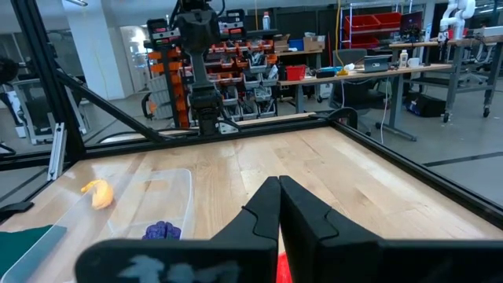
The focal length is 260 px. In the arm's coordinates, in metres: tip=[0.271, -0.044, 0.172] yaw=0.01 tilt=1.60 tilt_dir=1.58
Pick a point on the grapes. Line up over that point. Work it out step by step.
Grapes: pixel (163, 231)
Spot straight below the gripper: below the picture
Offset right in the picture ≈ -0.129 m
Offset up in the picture ≈ 0.153 m
Picture right, in the arm's axes = (cos(yaw), sin(yaw)) = (cos(0.01), sin(0.01)) = (1.000, 0.010)
Picture up, in the arm's axes = (-sin(yaw), cos(yaw)) = (-0.010, 1.000)
Move = offset right * picture right + offset up * picture up = -0.129 * (1.000, 0.010) + 0.153 * (-0.010, 1.000) = (-0.131, 0.152) m
Target = tip + move = (0.271, -0.044) + (-0.131, 0.152) = (0.140, 0.108) m
Length of the move = sqrt((-0.131)^2 + 0.152^2) = 0.201 m
Lined up to begin with (within 0.02 m)? 0.201 >= 0.02, so no
